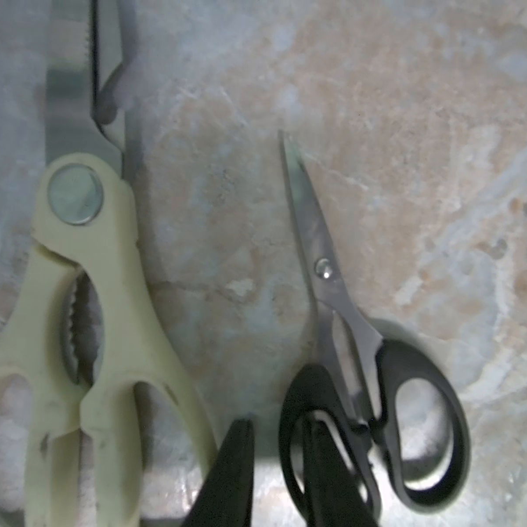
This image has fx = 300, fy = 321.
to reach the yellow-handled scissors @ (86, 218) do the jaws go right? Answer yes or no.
no
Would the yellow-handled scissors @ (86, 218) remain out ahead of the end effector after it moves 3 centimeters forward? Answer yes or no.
no
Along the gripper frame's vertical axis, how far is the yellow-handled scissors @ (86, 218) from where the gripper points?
up 6.2 centimeters
